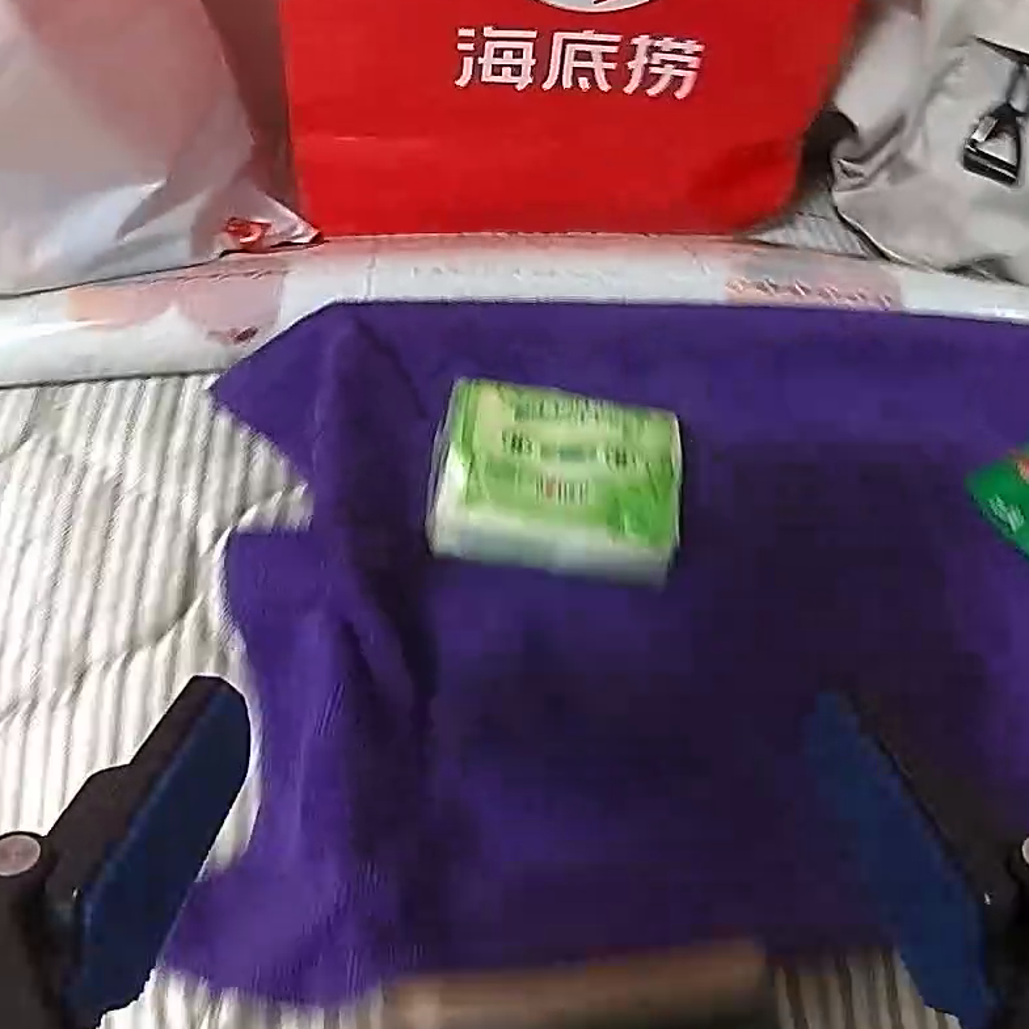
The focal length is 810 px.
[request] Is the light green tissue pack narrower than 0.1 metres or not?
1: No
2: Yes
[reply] 2
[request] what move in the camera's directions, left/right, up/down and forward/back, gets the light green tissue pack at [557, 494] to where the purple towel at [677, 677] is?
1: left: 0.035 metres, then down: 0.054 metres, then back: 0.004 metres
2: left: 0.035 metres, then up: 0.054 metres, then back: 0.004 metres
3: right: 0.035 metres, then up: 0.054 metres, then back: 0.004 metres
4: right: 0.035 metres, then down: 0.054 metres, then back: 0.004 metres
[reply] 4
